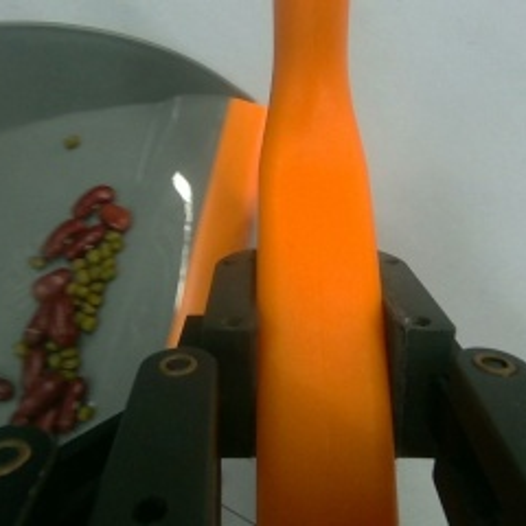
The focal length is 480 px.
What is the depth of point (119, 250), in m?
0.162
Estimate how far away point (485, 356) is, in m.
0.073
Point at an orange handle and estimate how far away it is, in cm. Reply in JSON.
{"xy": [325, 448], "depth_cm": 7.4}
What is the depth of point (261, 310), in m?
0.086
